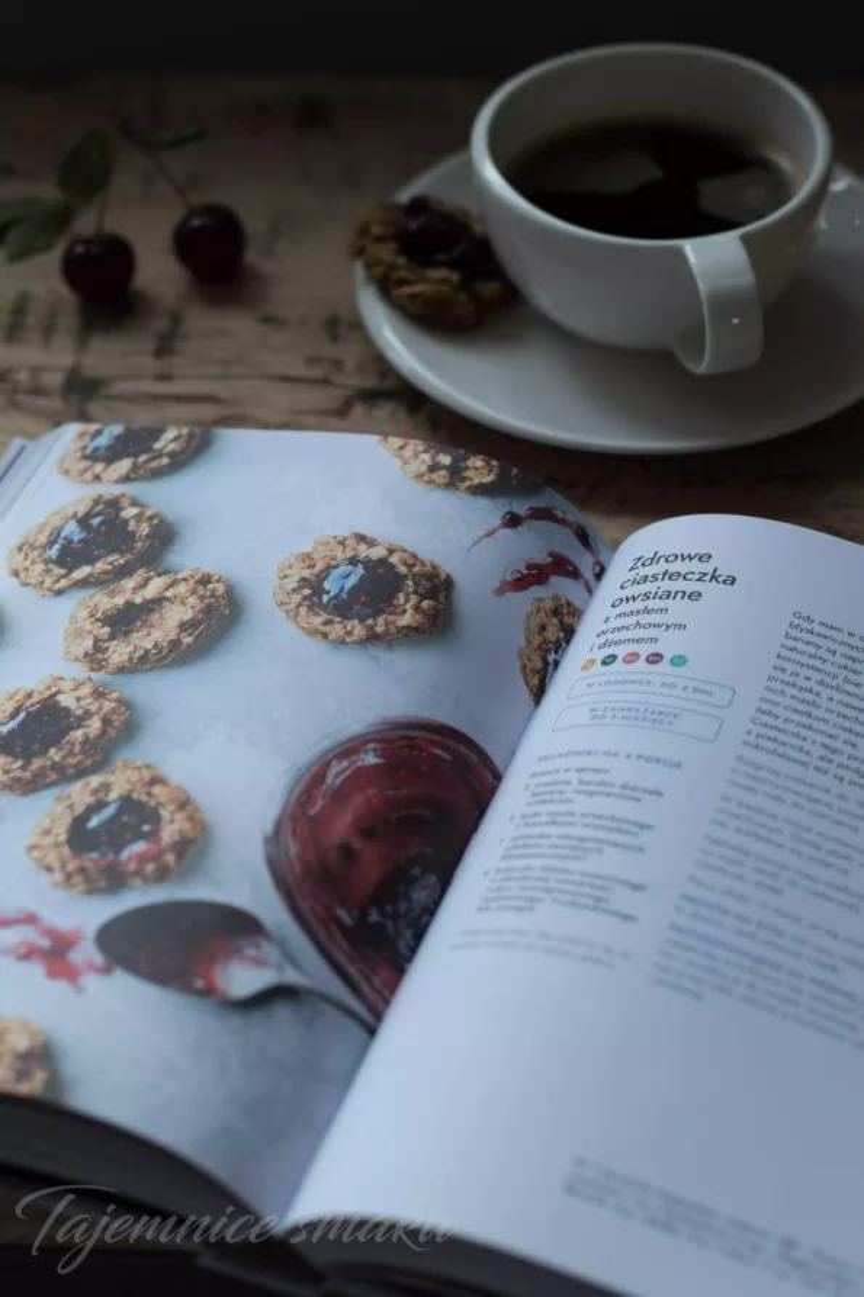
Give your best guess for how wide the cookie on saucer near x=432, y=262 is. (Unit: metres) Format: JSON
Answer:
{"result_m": 0.045}
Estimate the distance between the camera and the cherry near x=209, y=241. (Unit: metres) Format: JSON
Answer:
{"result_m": 0.560}
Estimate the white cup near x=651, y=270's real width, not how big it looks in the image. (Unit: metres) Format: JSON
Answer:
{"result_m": 0.090}
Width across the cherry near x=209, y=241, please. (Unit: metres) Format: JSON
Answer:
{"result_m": 0.022}
